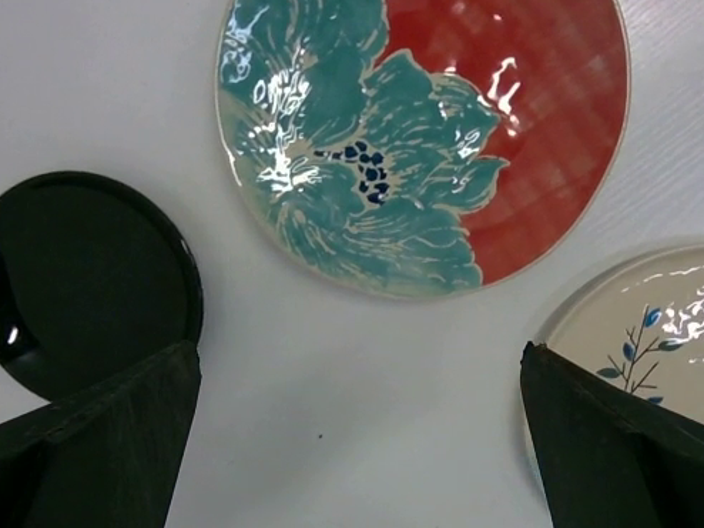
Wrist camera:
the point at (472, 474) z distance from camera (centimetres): 35.1
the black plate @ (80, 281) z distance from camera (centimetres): 35.3
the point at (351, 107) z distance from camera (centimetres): 31.6
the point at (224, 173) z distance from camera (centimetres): 34.0
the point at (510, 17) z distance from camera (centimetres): 29.4
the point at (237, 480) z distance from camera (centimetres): 37.4
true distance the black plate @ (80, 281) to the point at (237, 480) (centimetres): 16.3
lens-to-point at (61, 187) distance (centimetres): 33.8
